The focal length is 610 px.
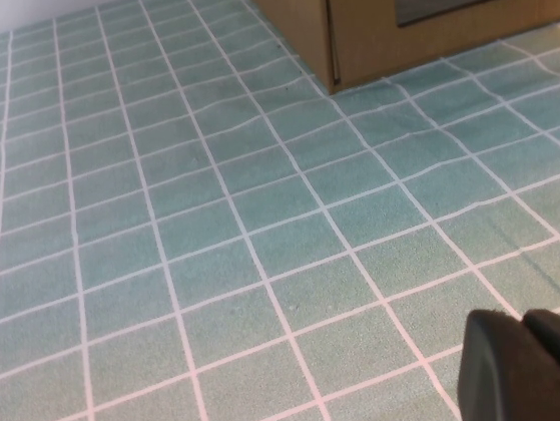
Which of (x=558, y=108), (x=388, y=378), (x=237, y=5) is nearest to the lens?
(x=388, y=378)

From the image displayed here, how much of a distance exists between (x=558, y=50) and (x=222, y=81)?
25.1cm

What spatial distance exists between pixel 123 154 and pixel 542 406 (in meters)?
0.397

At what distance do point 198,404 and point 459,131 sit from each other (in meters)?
0.230

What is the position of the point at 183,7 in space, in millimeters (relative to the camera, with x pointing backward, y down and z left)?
(-649, -213, 101)

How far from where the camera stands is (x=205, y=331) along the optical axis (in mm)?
298

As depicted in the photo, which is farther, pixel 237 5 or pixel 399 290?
pixel 237 5

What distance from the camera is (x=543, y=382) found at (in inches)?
3.39

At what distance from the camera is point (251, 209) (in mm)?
363

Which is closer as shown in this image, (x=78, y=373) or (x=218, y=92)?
(x=78, y=373)

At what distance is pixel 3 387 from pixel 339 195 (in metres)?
0.202

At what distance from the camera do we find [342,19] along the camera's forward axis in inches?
16.29

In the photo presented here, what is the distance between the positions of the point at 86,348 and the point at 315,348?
11.6cm

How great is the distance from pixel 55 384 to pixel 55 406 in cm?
1.3

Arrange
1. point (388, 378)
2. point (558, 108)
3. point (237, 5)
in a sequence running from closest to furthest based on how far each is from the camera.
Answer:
point (388, 378) → point (558, 108) → point (237, 5)

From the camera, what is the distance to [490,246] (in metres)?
0.303

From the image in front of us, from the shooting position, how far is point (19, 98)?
21.80 inches

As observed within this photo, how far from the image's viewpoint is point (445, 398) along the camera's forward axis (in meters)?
0.245

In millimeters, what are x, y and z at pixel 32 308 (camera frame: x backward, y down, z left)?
(-335, 53, 135)

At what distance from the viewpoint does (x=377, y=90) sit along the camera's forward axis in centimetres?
43.9

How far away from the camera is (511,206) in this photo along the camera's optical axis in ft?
1.055

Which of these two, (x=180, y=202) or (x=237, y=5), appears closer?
(x=180, y=202)

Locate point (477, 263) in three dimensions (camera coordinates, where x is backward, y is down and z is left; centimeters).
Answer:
(-29.6, 2.6, -9.6)
